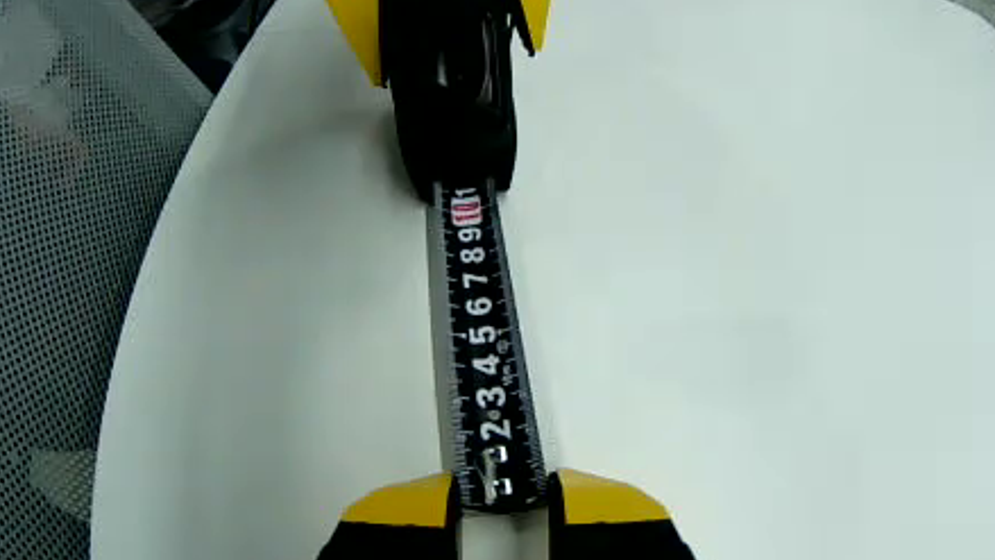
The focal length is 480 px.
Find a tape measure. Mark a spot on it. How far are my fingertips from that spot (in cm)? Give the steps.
Where the fingertips would meet: pixel (523, 469), depth ≈ 12.5 cm
Tape measure: pixel (497, 465), depth ≈ 11.8 cm
Forward = object depth − fingertip depth = 11.8 − 12.5 = -0.7 cm
Right of the fingertips ≈ -0.7 cm
Down from the fingertips ≈ -0.5 cm
Straight-line distance = √(forward² + right² + down²) = √((-0.7)² + (-0.7)² + (-0.5)²) = 1.1 cm
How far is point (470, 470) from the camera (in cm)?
11.7
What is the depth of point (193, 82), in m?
0.254
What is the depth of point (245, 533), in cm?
11.3
